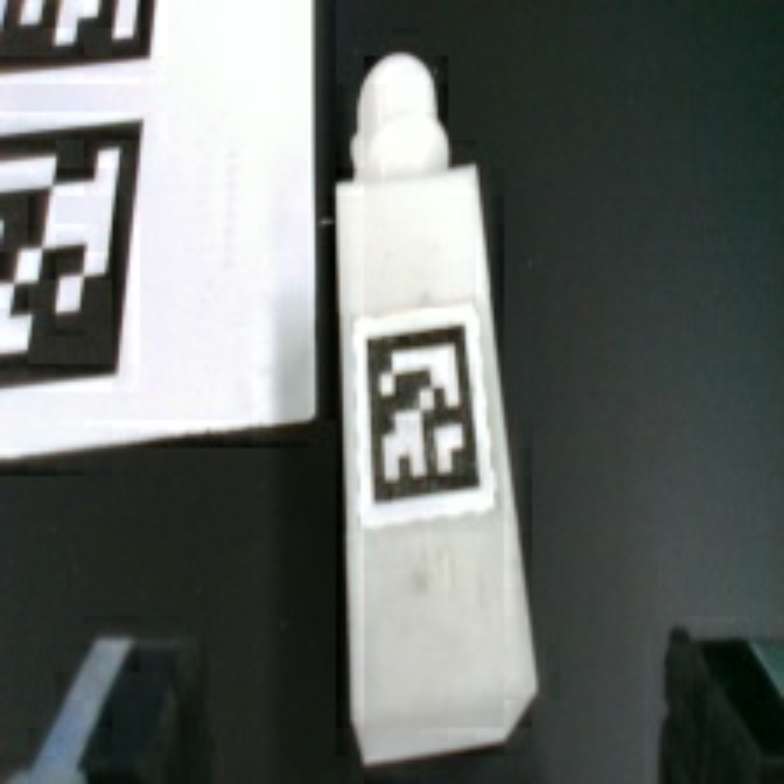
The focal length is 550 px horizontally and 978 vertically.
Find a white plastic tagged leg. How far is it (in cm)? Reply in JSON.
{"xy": [442, 652], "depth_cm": 9.3}
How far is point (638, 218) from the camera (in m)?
0.154
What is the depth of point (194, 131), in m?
0.163
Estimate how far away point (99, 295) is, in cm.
14.7
